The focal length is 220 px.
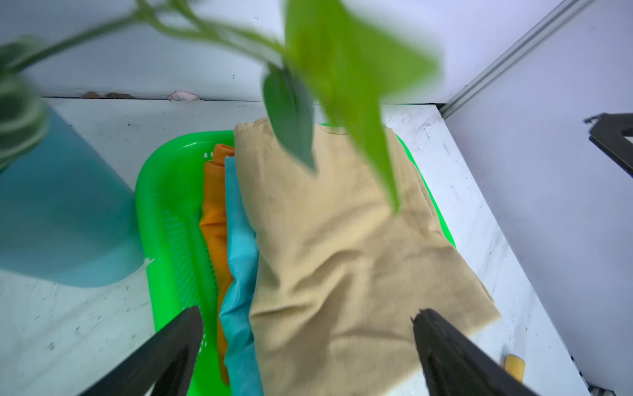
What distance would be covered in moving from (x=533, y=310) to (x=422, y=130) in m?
0.45

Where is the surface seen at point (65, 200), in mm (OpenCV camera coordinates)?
(-148, 3, 131)

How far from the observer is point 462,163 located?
58.9 centimetres

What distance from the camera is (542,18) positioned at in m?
0.46

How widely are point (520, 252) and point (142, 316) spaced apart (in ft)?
2.68

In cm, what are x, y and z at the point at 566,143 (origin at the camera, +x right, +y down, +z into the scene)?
(56.6, -10.8, 49.2)

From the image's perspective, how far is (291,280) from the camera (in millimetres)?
191

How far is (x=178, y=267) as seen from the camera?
215 mm

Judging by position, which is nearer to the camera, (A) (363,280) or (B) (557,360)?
(A) (363,280)

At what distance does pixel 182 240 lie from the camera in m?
0.25

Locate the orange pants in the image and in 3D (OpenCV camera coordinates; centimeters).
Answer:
[214, 222], at (-12.6, 3.3, 28.3)

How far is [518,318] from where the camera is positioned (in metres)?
0.46

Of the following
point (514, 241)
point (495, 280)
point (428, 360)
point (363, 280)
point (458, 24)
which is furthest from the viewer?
point (514, 241)

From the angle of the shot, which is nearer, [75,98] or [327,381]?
[327,381]

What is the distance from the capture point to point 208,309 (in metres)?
0.27

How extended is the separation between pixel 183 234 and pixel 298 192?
156 mm

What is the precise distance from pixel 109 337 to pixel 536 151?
0.85 m

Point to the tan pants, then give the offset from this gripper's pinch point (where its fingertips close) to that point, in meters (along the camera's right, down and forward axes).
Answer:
(336, 256), offset (0.023, 0.007, 0.125)

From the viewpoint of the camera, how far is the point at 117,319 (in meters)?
0.24
